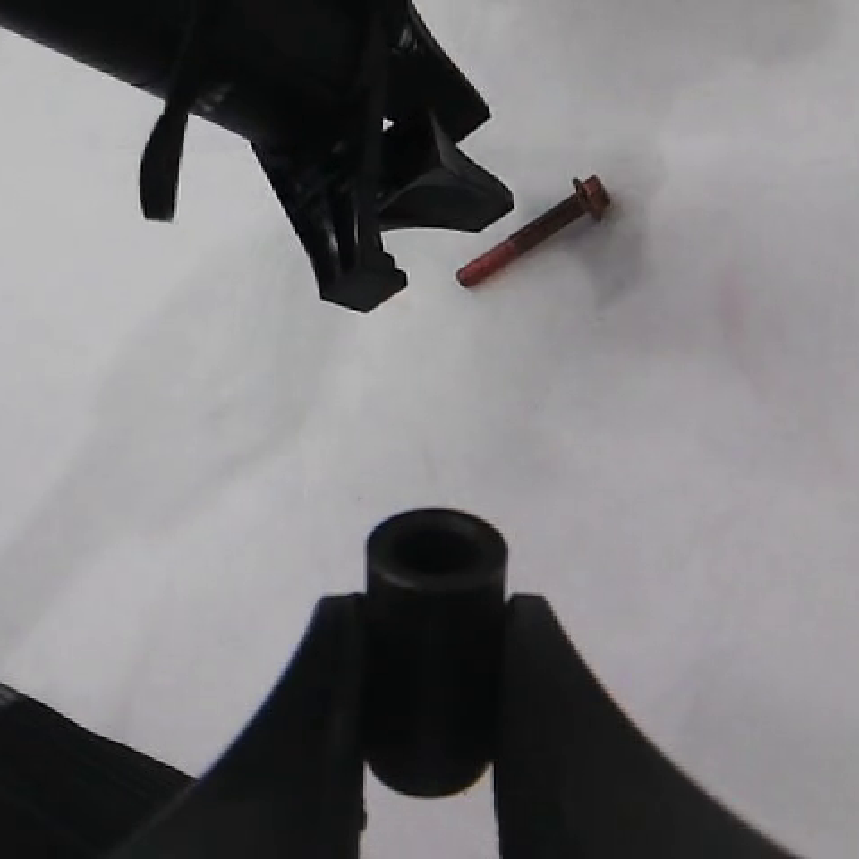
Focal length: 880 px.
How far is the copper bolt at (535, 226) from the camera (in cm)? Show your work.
Actual size ≈ 6.1 cm
Edge pixels: (475, 259), (605, 190)
Apparent size = √((605 − 475)² + (259 − 190)²) = 147 px
Depth = focal length × actual size ÷ apparent size = 880 × 6.1 ÷ 147 = 36.5 cm
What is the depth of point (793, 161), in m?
0.35
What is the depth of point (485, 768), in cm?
11.2
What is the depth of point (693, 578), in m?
0.32
